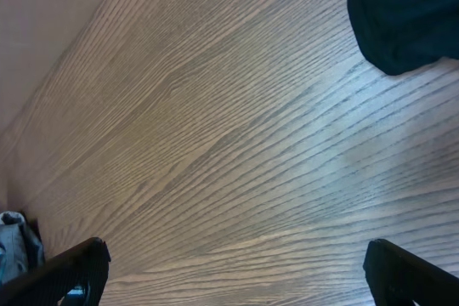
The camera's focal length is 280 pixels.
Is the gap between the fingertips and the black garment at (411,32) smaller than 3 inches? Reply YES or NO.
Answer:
NO.
